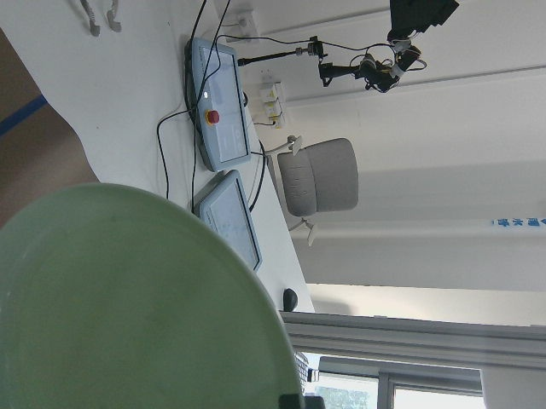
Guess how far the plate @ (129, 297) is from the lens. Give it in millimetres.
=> Roughly 204 mm.
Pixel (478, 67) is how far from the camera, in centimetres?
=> Somewhere near 204.6 cm.
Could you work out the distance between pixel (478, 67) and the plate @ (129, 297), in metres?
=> I get 2.295 m.
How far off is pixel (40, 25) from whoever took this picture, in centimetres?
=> About 53.8 cm.
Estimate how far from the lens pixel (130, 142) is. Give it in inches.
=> Looks like 27.6 in.
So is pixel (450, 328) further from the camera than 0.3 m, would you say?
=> Yes
